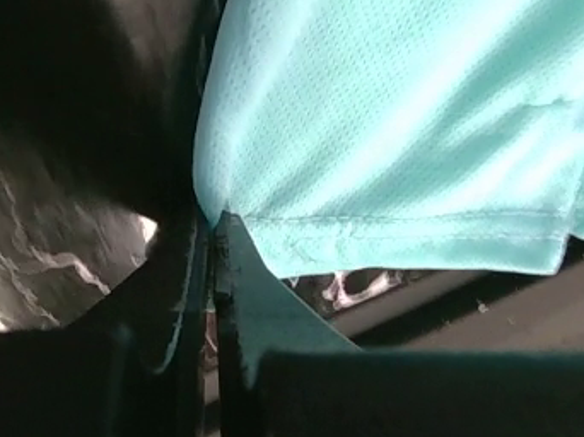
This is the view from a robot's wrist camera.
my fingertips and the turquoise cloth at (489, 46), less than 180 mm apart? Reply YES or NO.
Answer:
YES
